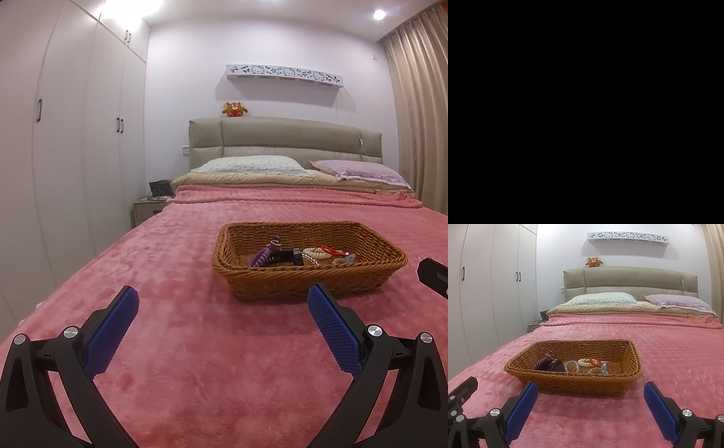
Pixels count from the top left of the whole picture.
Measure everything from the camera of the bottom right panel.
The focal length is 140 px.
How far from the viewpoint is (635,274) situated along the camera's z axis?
1.579m

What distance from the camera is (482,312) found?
1.052 m

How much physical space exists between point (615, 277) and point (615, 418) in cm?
171.7

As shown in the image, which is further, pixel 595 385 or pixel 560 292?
pixel 560 292

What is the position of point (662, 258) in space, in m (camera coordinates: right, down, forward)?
(1.079, -1.150, 1.600)

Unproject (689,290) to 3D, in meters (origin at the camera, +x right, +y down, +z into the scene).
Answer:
(1.392, -0.651, 1.469)

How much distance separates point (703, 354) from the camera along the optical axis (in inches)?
15.12

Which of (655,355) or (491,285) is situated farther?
(491,285)

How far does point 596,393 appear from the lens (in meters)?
0.258

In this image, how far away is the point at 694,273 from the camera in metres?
1.530

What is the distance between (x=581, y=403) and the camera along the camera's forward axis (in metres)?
0.236

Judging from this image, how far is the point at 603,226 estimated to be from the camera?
162.3 centimetres

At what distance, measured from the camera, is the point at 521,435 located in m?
0.159

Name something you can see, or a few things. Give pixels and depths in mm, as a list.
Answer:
- pink blanket (684, 362): 346 mm
- jewelry (573, 365): 345 mm
- wicker basket (583, 383): 236 mm

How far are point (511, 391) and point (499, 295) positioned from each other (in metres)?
1.394

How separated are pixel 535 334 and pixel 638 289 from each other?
136.7 cm

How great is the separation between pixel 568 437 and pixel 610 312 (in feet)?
3.634
